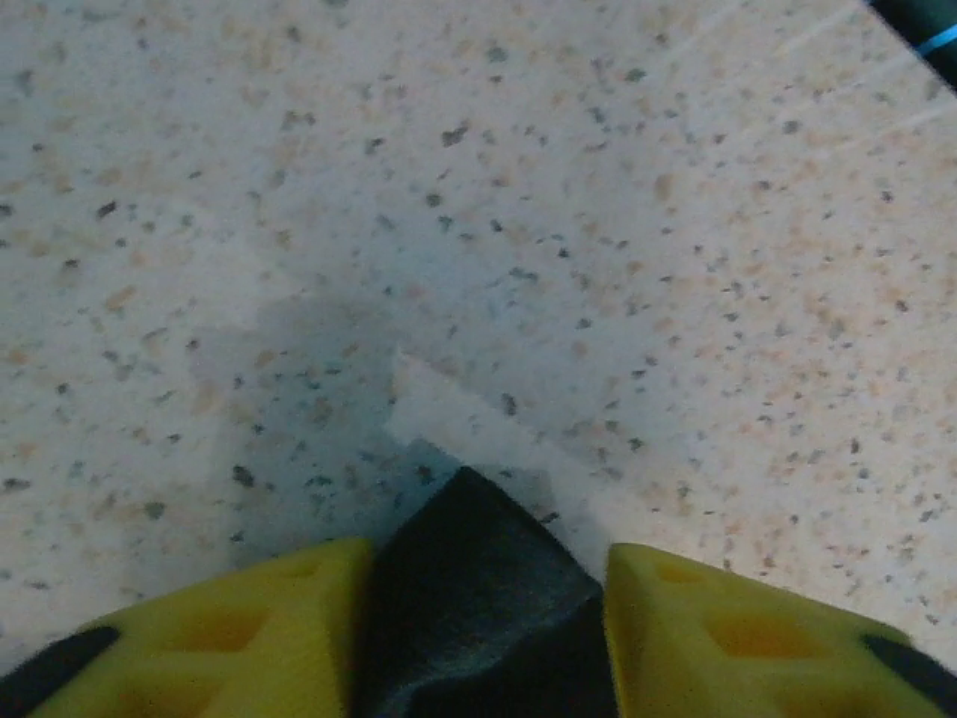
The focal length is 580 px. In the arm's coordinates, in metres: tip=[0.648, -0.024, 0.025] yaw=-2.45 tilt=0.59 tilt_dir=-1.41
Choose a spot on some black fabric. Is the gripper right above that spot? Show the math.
Black fabric: pixel (483, 627)
Going straight down, the gripper lands at: (486, 572)
Gap right in the picture ≈ -0.003 m
Gap up in the picture ≈ -0.005 m
Picture right, in the arm's axes = (cos(yaw), sin(yaw)) = (cos(-2.45), sin(-2.45)) = (-0.770, -0.638)
Picture up, in the arm's axes = (-sin(yaw), cos(yaw)) = (0.638, -0.770)
Move = gap right × picture right + gap up × picture up = -0.003 × (-0.770, -0.638) + (-0.005) × (0.638, -0.770) = (-0.001, 0.006) m
Target = tip + move = (0.648, -0.024) + (-0.001, 0.006) = (0.647, -0.018) m
Length of the move = √((-0.001)² + 0.006²) = 0.006 m
Lined up (within 0.02 m)? 0.006 < 0.02, so yes
